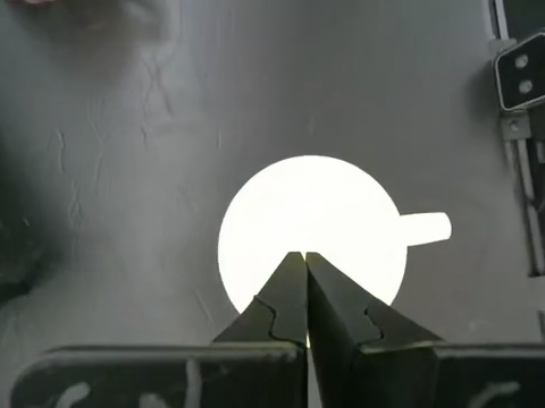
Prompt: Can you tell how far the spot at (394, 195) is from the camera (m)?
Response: 0.263 m

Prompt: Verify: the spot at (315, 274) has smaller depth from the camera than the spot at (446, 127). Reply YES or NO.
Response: YES

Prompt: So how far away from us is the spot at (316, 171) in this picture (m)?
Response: 0.168 m

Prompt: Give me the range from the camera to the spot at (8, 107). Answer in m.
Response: 0.241 m

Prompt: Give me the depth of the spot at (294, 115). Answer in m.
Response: 0.260 m

